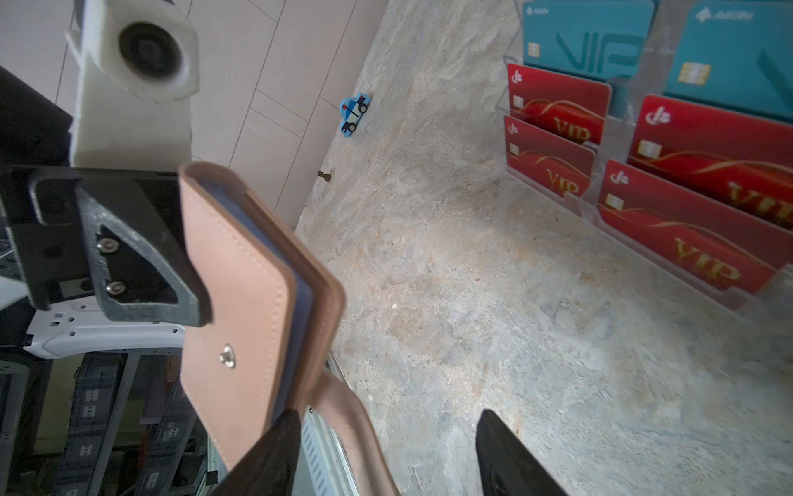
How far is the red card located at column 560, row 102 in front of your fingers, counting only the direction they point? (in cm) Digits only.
15.6
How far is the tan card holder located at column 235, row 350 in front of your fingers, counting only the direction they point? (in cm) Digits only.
1.4
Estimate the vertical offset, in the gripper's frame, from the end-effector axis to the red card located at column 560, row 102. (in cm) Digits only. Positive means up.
9.6
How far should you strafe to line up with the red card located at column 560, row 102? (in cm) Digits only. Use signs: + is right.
12.5
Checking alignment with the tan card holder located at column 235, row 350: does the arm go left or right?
left
